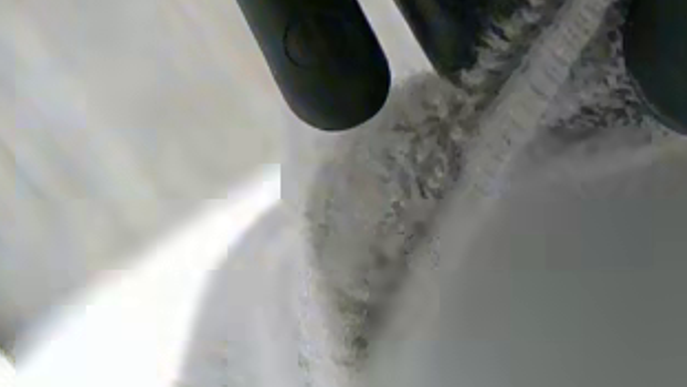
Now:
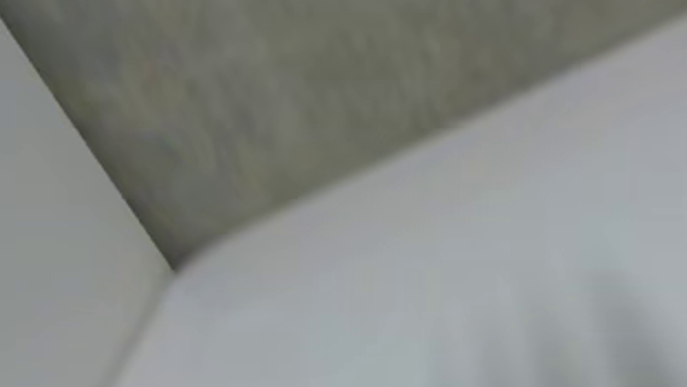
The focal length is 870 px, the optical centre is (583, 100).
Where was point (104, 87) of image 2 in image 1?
out of view
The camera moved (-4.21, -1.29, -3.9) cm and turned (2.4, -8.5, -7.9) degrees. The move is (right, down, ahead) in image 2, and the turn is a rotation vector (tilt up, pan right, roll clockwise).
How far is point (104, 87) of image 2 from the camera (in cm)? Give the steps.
Match in image 1: out of view, so can't triangulate
Estimated depth ≈ 66.0 cm
